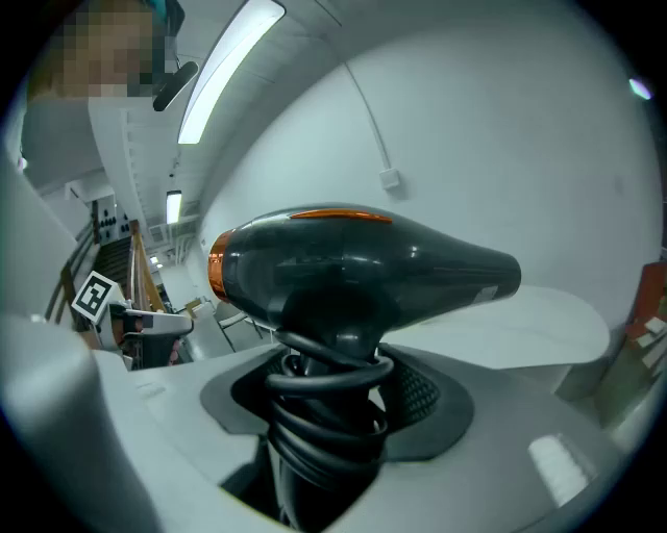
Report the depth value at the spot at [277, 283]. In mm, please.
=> Around 76 mm
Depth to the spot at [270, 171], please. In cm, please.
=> Around 115.1 cm
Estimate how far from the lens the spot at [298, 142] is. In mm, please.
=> Around 925 mm
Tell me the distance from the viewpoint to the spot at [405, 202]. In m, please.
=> Around 0.721 m
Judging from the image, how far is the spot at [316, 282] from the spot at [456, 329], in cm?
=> Around 59.5 cm
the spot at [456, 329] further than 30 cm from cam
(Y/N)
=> Y
